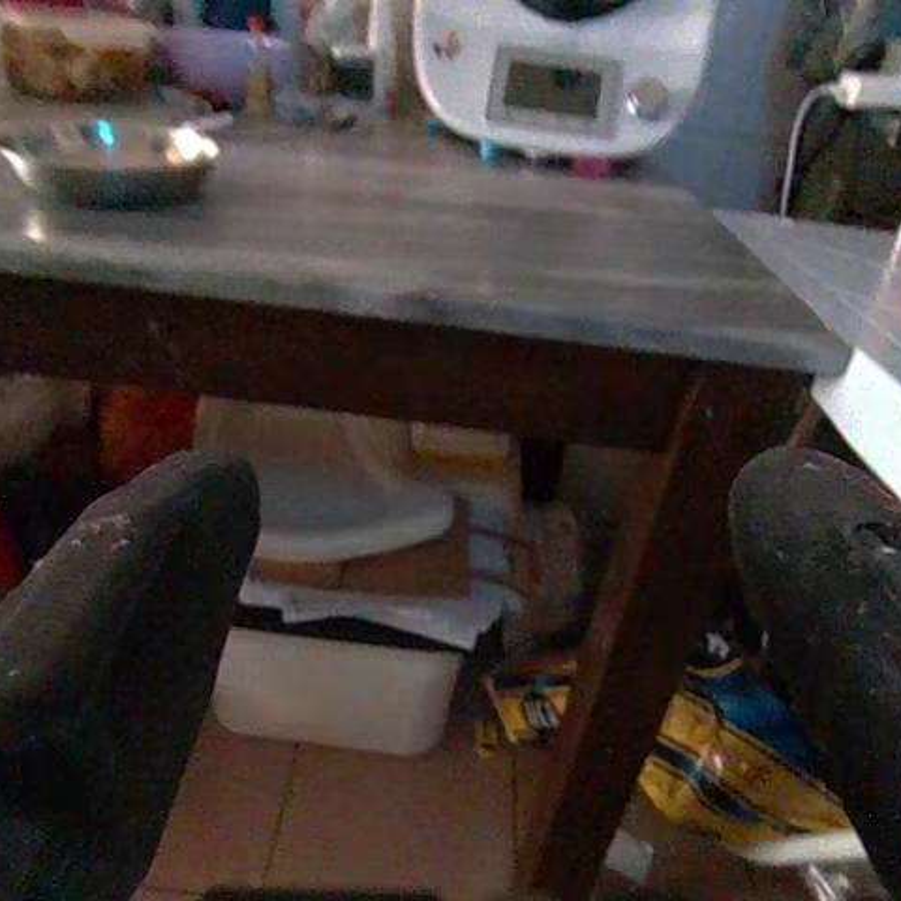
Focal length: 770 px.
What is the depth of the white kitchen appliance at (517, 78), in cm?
71.0
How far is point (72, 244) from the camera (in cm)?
39.0
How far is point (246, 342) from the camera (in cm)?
41.6
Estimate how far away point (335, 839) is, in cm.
88.1
